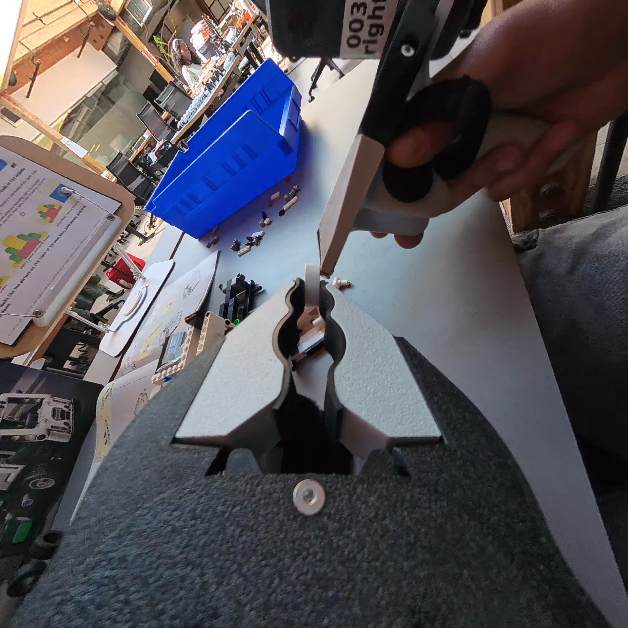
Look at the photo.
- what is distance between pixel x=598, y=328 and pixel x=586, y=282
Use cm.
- 4.5 centimeters.
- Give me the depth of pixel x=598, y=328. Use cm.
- 23.8 centimeters.
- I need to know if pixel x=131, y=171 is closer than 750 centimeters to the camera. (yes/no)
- Yes.
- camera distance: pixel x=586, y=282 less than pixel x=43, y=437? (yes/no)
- Yes.
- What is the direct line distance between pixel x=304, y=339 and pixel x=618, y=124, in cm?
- 70.0 centimeters.
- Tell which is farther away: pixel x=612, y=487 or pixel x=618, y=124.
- Pixel x=618, y=124.
